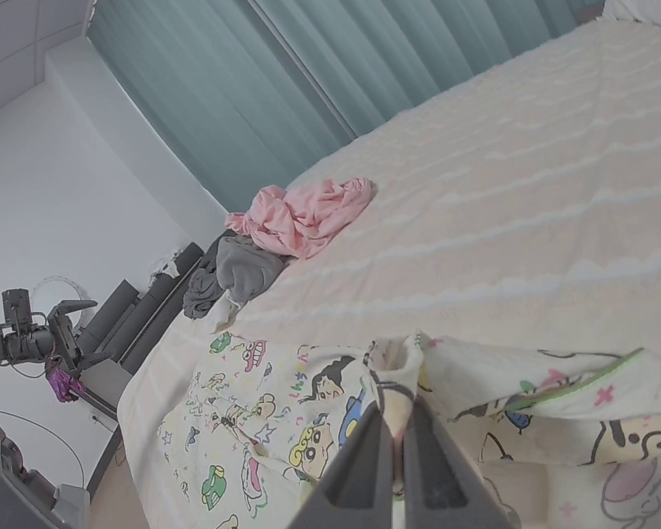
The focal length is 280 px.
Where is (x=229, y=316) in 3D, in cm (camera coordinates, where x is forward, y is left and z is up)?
(59.9, 21.6, -10.9)

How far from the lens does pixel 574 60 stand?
0.372 metres

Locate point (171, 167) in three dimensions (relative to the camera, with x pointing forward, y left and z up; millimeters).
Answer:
(2420, 1483, 849)

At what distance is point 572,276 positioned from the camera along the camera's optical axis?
0.153 metres

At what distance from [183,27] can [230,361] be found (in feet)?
7.202

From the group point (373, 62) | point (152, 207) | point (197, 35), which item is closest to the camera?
point (373, 62)

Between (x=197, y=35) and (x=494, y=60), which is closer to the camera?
(x=494, y=60)

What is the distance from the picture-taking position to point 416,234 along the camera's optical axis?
0.336m

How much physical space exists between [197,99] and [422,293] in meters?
2.317

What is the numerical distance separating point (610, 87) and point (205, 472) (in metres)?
0.717

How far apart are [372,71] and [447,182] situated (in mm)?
1275

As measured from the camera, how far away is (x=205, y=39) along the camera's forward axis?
150.2cm

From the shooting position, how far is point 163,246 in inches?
97.46

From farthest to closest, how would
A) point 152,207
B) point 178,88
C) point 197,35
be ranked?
point 152,207
point 178,88
point 197,35

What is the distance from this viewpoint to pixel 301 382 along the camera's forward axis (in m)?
0.289

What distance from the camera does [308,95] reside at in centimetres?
152.8

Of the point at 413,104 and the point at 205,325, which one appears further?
the point at 413,104

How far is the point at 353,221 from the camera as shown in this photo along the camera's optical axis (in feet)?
1.677

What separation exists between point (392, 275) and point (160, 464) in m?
0.451

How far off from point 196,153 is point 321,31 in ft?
5.083

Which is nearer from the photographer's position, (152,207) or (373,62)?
(373,62)

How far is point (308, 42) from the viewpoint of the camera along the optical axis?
1.302 m

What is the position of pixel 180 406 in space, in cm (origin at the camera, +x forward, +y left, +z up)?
(41.3, 24.5, -22.2)
